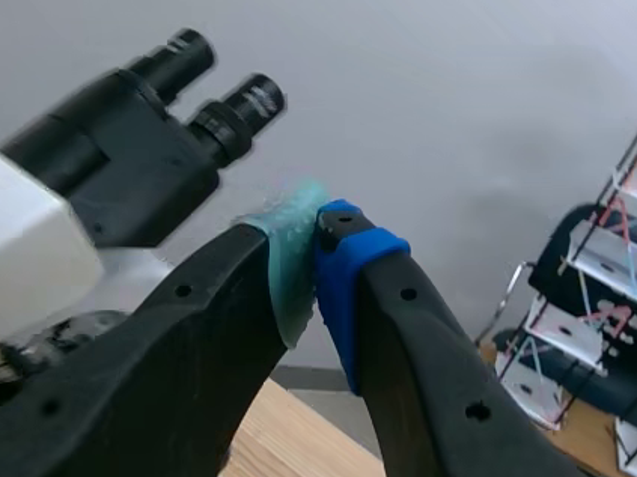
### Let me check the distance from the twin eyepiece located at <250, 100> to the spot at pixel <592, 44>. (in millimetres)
1095 millimetres

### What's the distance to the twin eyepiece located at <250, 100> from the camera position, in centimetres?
33.5 centimetres

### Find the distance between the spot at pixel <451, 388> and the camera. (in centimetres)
6.9 centimetres

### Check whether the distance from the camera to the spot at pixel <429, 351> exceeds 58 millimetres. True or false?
true

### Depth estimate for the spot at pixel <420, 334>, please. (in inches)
3.1 inches

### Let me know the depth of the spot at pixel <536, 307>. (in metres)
1.198 metres

